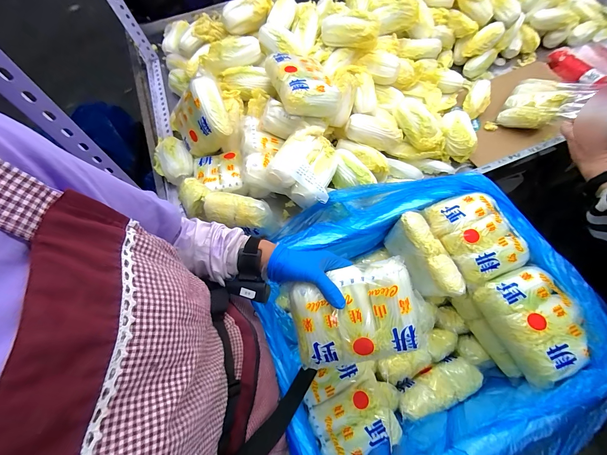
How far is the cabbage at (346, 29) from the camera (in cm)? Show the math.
Opposite edges: (320, 27), (379, 31)
Real size ≈ 15.4 cm
Apparent size = √((379 - 320)² + (31 - 27)²) = 59 px
Focal length ≈ 270 px
Depth = focal length × real size / apparent size = 270 × 15.4 / 59 = 70.5 cm
